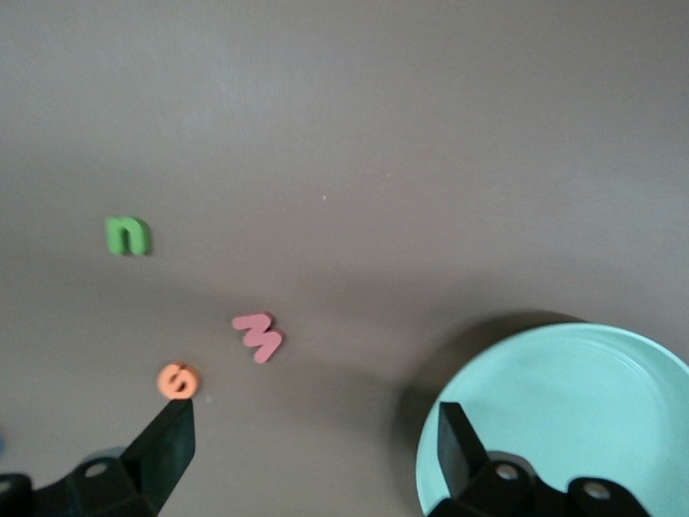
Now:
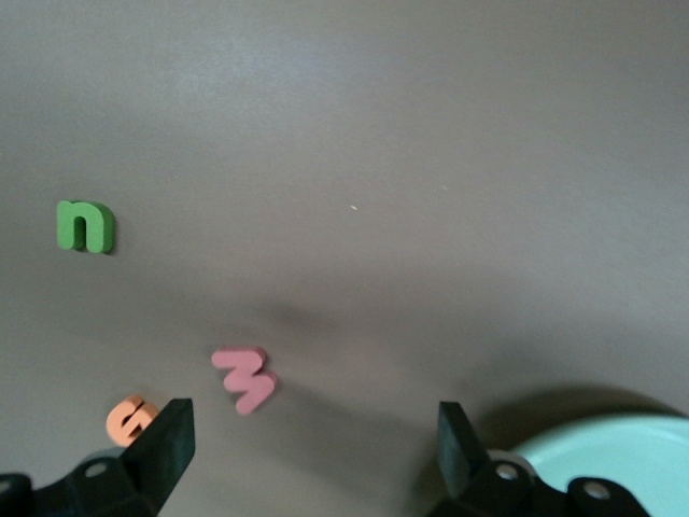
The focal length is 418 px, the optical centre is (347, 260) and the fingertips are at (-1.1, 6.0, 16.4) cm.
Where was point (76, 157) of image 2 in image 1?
[116, 184]
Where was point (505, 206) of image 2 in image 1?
[437, 183]
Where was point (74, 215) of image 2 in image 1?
[119, 228]
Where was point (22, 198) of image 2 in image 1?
[79, 220]
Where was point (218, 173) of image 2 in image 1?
[220, 184]
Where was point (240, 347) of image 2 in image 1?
[253, 312]
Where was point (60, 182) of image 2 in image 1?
[106, 203]
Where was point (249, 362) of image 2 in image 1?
[260, 323]
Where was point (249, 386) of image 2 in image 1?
[263, 340]
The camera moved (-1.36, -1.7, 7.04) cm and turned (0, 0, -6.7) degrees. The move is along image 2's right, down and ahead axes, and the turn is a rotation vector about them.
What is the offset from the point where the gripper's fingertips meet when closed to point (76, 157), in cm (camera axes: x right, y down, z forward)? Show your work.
Same point in image 1: (116, 184)
Lens distortion: small
With the camera's turn undone = (116, 184) rotated by (0, 0, 6.7) degrees = (126, 158)
Parallax in x = 126 - 76 = 50 px
Pixels from centre = 126 - 347 = -221 px
Depth = (focal length * move right - pixels from centre * move ahead) / parallax = (418 * (-1.36) - (-221) * 7.04) / 50 = (-568.48 - (-1555.84)) / 50 = 987.36 / 50 = 19.7 cm
Right of the camera ≈ -12.9 cm
Down from the camera ≈ -4.9 cm
Offset = (right, down, depth) - fingertips = (-12.9, -4.9, 19.7) - (-1.1, 6.0, 16.4) = (-11.8, -10.9, 3.3) cm
Would the fingertips close on that exact spot? no
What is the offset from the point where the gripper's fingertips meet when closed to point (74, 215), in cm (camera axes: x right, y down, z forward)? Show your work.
Same point in image 1: (119, 228)
Lens distortion: small
With the camera's turn undone = (119, 228) rotated by (0, 0, 6.7) degrees = (124, 202)
Parallax in x = 124 - 74 = 50 px
Pixels from centre = 124 - 347 = -223 px
Depth = (focal length * move right - pixels from centre * move ahead) / parallax = (418 * (-1.36) - (-223) * 7.04) / 50 = (-568.48 - (-1569.92)) / 50 = 1001.44 / 50 = 20.0 cm
Right of the camera = (x - centre x) * depth / focal length = (74 - 347) * 20.0 / 418 = -13.1 cm
Down from the camera = (y - centre y) * depth / focal length = (215 - 260) * 20.0 / 418 = -2.2 cm
Offset = (right, down, depth) - fingertips = (-13.1, -2.2, 20.0) - (-1.1, 6.0, 16.4) = (-12.0, -8.2, 3.6) cm
Would the fingertips close on that exact spot? no
